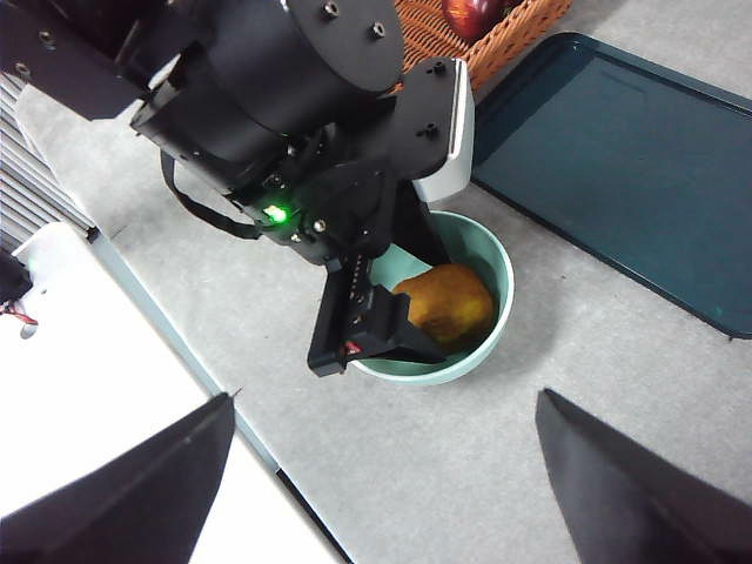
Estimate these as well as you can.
(1) For alignment with the dark tray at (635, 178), would you move the gripper left or right?
Solution: right
(2) Estimate how far from the lens the dark tray is. (in cm)
Solution: roughly 38.2 cm
